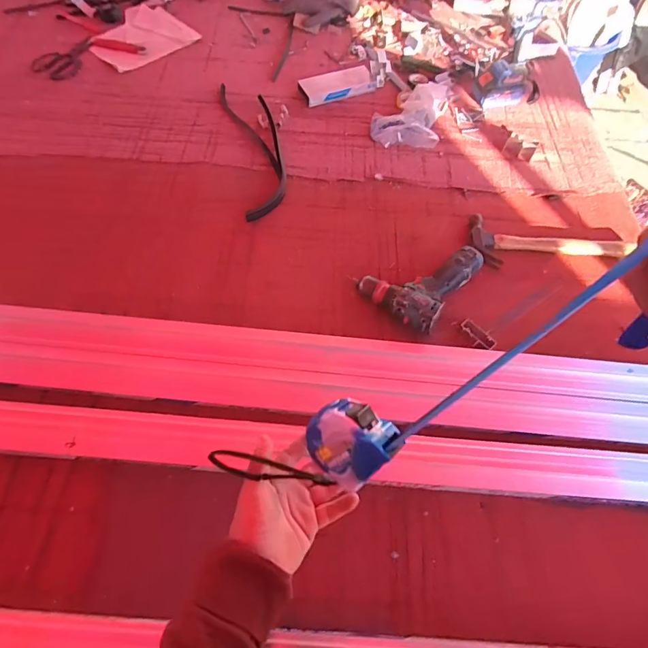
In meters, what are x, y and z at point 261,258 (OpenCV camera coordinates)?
(-0.121, -0.126, 0.823)

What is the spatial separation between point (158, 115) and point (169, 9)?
46.8 centimetres

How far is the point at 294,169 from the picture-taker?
95.0 centimetres

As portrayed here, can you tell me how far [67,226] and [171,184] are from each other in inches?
8.85

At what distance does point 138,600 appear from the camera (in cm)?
56.8

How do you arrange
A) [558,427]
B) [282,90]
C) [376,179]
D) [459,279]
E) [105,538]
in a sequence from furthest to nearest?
[282,90]
[376,179]
[459,279]
[558,427]
[105,538]

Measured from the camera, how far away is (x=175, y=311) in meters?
0.754

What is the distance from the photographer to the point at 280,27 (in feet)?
3.924

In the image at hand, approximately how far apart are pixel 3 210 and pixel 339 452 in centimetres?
95.0

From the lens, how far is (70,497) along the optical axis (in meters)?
0.610

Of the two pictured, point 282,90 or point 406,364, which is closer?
point 406,364

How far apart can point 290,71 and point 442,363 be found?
87.0 cm

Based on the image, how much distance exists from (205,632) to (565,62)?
1501 millimetres

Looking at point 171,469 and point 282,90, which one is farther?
point 282,90

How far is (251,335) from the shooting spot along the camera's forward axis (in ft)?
2.425

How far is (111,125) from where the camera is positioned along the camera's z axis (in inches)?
38.65

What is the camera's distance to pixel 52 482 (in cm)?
61.2

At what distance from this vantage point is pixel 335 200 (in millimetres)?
915

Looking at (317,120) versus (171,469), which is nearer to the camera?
(171,469)

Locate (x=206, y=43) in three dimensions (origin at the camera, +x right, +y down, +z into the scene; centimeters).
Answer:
(-31.6, -75.5, 115.4)

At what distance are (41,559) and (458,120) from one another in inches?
47.33

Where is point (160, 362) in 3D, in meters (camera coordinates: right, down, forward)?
(-0.270, 0.063, 0.706)

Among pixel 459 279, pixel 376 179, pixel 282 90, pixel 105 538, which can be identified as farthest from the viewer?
pixel 282 90
